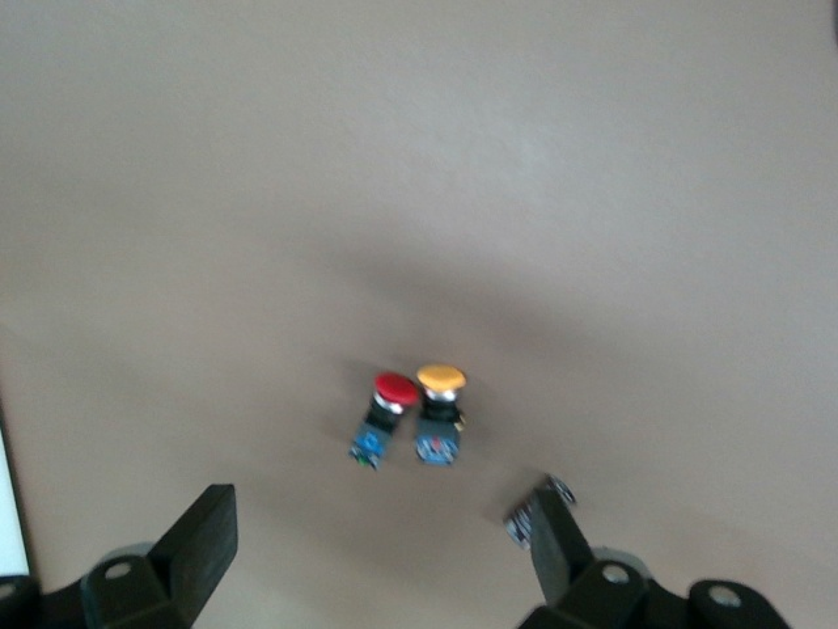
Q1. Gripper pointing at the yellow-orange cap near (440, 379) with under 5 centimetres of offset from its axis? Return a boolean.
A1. True

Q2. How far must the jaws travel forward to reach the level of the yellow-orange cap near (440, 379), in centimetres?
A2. 25.3

